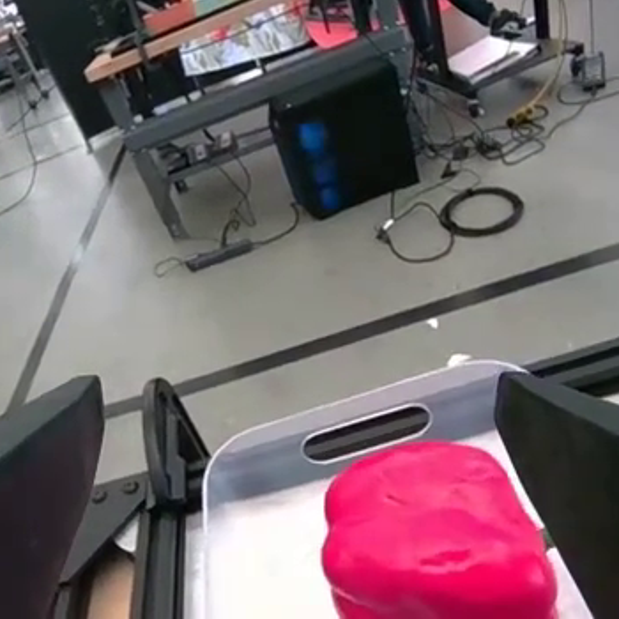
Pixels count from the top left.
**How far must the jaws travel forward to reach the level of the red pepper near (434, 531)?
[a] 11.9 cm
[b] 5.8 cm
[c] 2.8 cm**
b

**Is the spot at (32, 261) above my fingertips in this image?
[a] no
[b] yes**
b

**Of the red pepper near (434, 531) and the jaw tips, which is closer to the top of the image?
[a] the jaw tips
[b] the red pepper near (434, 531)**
a

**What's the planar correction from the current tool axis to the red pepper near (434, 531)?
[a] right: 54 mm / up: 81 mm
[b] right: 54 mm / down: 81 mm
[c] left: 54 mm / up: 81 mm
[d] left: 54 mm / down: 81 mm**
b

